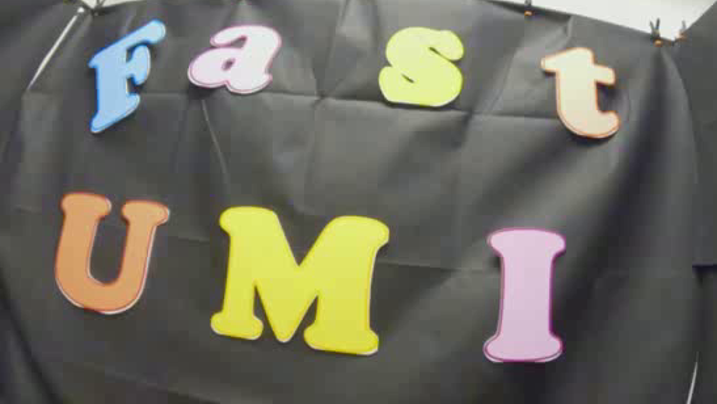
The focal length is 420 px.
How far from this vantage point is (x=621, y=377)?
68.1cm

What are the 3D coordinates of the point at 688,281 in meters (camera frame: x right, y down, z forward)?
(0.713, 0.186, 0.696)

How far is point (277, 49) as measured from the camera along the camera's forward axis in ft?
3.326

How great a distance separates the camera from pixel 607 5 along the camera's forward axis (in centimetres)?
104.7

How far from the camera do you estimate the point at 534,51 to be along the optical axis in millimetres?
951

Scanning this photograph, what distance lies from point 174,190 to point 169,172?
0.188 feet

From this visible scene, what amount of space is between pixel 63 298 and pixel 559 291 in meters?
1.177

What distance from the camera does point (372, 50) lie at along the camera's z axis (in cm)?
98.2

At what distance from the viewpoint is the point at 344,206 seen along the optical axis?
88.6cm

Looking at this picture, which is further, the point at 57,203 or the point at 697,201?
the point at 57,203

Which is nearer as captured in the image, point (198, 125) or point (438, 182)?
point (438, 182)

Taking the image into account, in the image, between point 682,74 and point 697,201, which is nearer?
point 697,201

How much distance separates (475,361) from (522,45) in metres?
0.880

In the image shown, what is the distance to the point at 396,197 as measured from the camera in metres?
0.884

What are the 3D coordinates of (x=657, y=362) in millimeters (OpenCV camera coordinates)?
(622, 381, 661)

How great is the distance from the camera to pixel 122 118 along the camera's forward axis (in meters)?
1.000

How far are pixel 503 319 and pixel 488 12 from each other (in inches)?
35.19

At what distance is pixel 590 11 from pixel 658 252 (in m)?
0.876

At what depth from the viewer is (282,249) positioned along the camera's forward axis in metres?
0.878

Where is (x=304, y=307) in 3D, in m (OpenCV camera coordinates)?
(-0.114, 0.246, 0.842)

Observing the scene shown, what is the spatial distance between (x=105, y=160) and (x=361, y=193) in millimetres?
697
